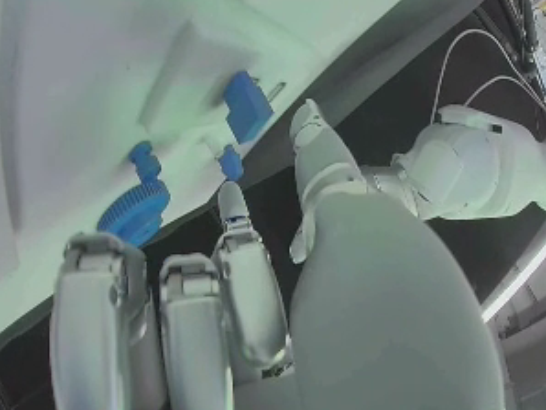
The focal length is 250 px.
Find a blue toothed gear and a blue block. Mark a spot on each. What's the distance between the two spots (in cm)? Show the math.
Blue toothed gear: pixel (136, 215), depth ~ 15.3 cm
Blue block: pixel (248, 108), depth ~ 12.4 cm
Offset in the image plane ~ 10.0 cm
Depth offset = 15.3 - 12.4 = 2.9 cm
Straight-line distance = sqrt(offset in the image plane**2 + depth offset**2) = sqrt(10.0**2 + 2.9**2) = 10.4 cm
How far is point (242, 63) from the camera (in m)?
0.121
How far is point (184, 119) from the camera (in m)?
0.122
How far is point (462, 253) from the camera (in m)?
1.009
